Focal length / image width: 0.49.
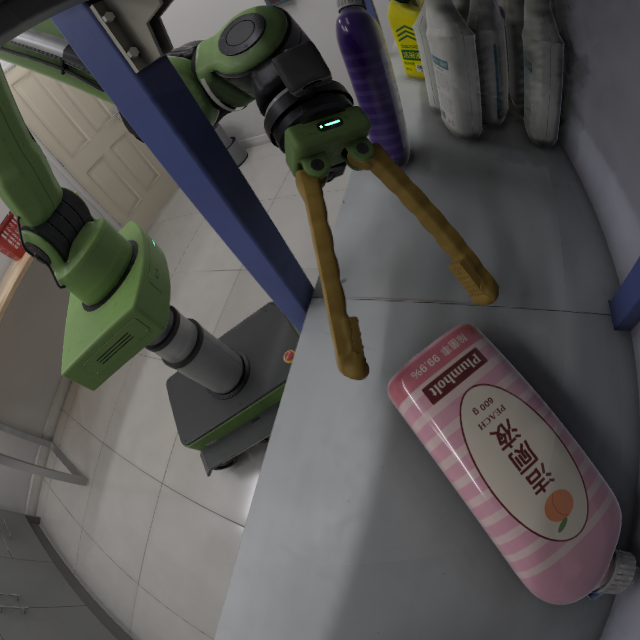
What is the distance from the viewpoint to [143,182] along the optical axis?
2347mm

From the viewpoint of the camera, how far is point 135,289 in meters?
0.529

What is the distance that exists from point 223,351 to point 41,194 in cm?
70.2

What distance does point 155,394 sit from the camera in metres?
1.483

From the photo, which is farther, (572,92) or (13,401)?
(13,401)

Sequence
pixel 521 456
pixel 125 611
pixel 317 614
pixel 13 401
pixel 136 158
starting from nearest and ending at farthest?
pixel 521 456, pixel 317 614, pixel 125 611, pixel 13 401, pixel 136 158

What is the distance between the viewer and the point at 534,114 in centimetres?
28.9

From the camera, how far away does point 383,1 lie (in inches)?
47.25

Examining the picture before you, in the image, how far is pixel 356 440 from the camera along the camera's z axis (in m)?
0.236

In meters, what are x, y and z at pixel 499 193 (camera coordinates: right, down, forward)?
(0.212, -0.149, 0.306)

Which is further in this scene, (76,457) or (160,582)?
(76,457)

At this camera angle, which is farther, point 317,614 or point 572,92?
point 572,92

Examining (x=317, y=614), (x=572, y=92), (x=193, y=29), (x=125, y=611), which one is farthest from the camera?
(x=193, y=29)

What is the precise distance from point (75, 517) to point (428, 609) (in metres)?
2.213

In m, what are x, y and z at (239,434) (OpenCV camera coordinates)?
(-0.289, 0.411, 1.047)

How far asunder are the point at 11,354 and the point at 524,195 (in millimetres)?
2639

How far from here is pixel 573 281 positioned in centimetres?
22.8

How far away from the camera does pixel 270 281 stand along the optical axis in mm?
280

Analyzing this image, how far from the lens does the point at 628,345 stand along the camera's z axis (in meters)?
0.180

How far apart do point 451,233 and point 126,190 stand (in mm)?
2874

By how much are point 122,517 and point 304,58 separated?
1870 mm

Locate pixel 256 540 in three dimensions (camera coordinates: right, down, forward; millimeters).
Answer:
(-54, 187, 216)

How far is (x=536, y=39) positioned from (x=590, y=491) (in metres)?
0.450
